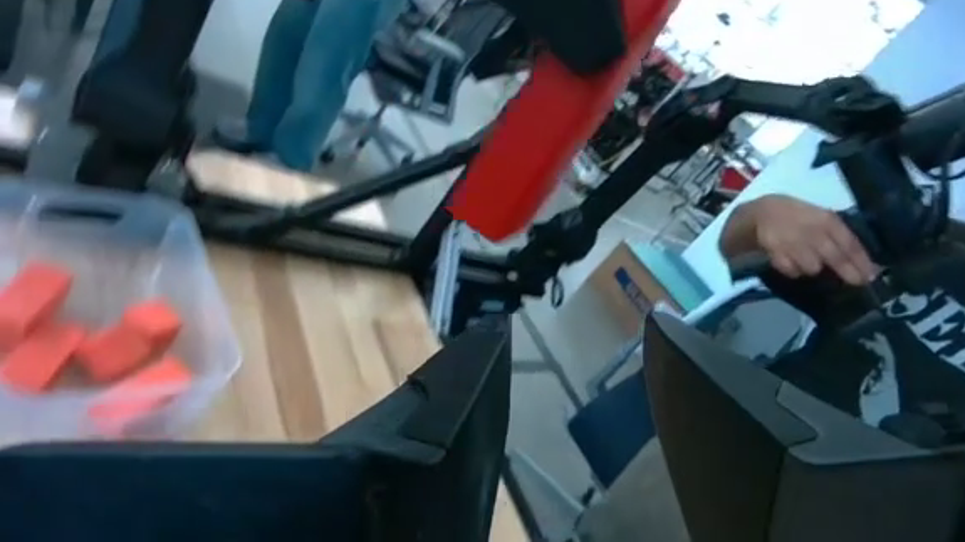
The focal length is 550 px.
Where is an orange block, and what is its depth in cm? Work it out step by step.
Position in the image: (151, 317)
Edges: (130, 305), (175, 335)
Span in the image = sqrt((175 - 130)^2 + (335 - 305)^2) = 54 px
Real span ≈ 4.3 cm
Distance = focal length * real span / span in the image = 550 * 4.3 / 54 = 43.8 cm
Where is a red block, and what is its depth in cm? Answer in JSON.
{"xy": [114, 351], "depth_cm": 41.5}
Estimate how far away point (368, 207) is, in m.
0.842
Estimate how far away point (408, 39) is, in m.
2.576
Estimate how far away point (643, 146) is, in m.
0.824
